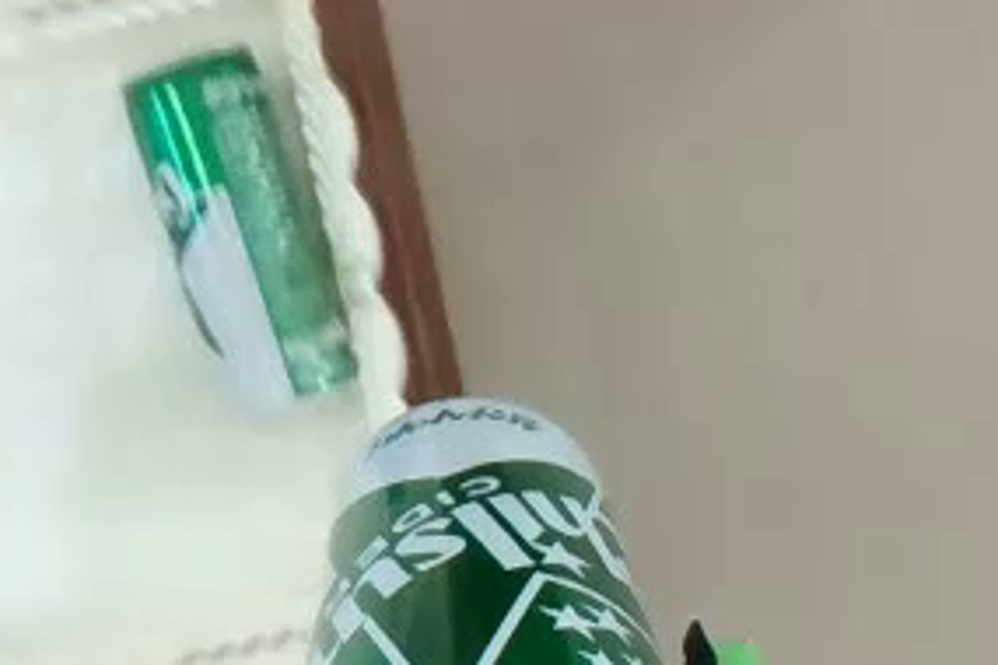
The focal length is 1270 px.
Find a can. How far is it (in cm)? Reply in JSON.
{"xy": [239, 215], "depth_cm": 44.1}
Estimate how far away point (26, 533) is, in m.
0.492
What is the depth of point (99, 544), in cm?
49.5
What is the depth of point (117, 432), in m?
0.493
